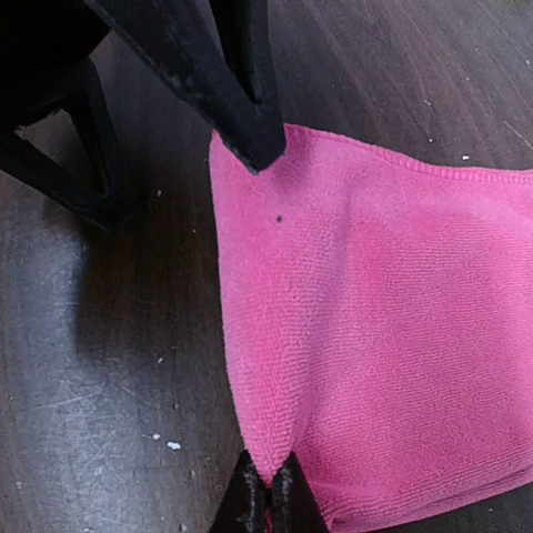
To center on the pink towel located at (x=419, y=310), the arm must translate right.
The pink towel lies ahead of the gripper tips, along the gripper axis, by 5cm.
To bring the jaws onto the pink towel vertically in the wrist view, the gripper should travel 2cm up.
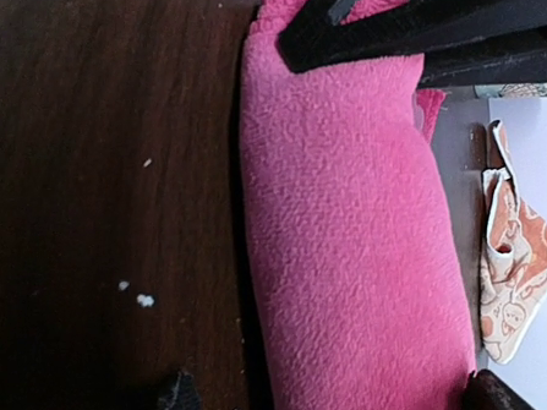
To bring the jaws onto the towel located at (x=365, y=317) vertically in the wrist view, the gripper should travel 2cm up.
